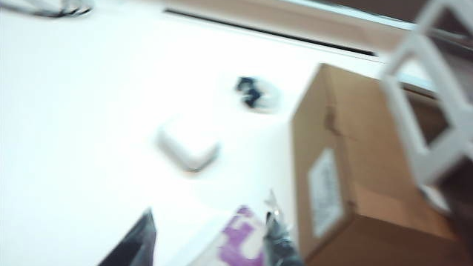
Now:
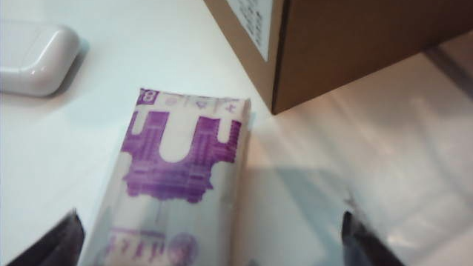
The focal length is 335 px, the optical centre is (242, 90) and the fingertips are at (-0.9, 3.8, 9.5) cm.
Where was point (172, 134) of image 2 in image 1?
[252, 242]
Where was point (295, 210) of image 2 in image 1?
out of view
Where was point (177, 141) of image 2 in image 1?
[253, 248]
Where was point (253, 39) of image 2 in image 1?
[315, 220]
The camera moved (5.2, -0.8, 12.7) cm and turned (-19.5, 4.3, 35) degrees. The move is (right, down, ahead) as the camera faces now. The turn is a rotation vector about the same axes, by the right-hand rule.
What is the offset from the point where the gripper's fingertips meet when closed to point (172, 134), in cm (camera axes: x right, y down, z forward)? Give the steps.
Match in image 1: (252, 242)
Lens distortion: small
Without the rotation = (252, 242) rotated by (19.5, -4.3, -35) degrees = (274, 102)
Shift in x = 274 - 172 = 102 px
Pixels from centre = 274 - 242 = 32 px
Depth = (focal length * move right - pixels from centre * move ahead) / shift = (335 * 5.2 - 32 * 12.7) / 102 = (1742 - 406.4) / 102 = 1335.6 / 102 = 13.1 cm
Right of the camera = (x - centre x) * depth / focal length = (172 - 242) * 13.1 / 335 = -2.7 cm
Down from the camera = (y - centre y) * depth / focal length = (134 - 90) * 13.1 / 335 = 1.7 cm
From the fingertips = (right, down, depth) - fingertips = (-2.7, 1.7, 13.1) - (-0.9, 3.8, 9.5) = (-1.8, -2.1, 3.6) cm
Would closing now pinch that exact spot? no
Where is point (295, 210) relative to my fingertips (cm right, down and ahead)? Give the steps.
Match in image 1: out of view, so can't triangulate
Depth: about 14.8 cm
Right of the camera = (x - centre x) * depth / focal length = (295 - 242) * 14.8 / 335 = 2.3 cm
Down from the camera = (y - centre y) * depth / focal length = (210 - 90) * 14.8 / 335 = 5.3 cm
From the fingertips = (right, down, depth) - fingertips = (2.3, 5.3, 14.8) - (-0.9, 3.8, 9.5) = (3.2, 1.5, 5.3) cm
Would closing now pinch that exact spot? no
